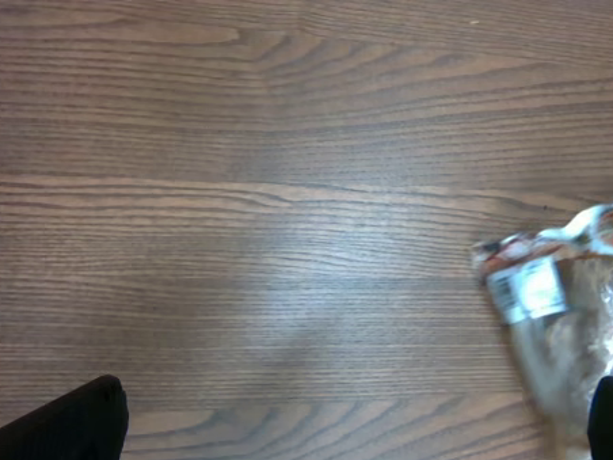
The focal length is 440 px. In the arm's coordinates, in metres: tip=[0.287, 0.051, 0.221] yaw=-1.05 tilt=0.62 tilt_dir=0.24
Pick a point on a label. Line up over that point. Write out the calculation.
Label: pixel (525, 285)
Where the gripper would land: (286, 334)
Gap right in the image ≈ 0.183 m
Gap up in the image ≈ 0.038 m
Image right, in the arm's axes = (cos(yaw), sin(yaw)) = (cos(-1.05), sin(-1.05)) = (0.498, -0.867)
Image up, in the arm's axes = (-sin(yaw), cos(yaw)) = (0.867, 0.498)
Move = gap right * image right + gap up * image up = 0.183 * (0.498, -0.867) + 0.038 * (0.867, 0.498) = (0.124, -0.140) m
Target = tip + move = (0.287, 0.051) + (0.124, -0.140) = (0.411, -0.089) m
Length of the move = sqrt(0.124^2 + (-0.140)^2) = 0.187 m
Already lined up (within 0.02 m)? 0.187 >= 0.02, so no
